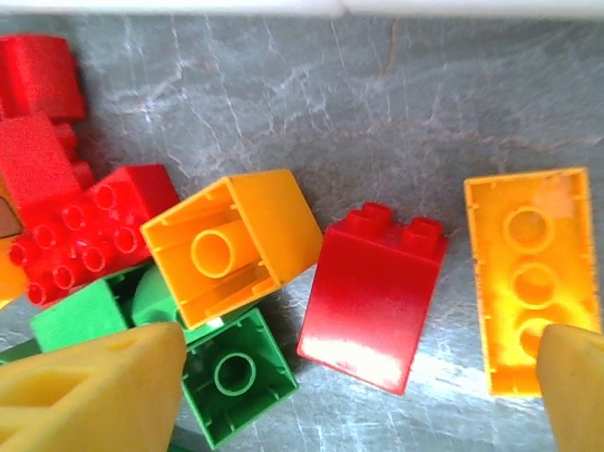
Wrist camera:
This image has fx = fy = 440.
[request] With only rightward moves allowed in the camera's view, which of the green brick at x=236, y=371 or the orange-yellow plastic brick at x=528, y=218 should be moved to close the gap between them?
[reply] the green brick
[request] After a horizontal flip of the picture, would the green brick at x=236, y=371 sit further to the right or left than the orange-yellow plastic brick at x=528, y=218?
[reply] right
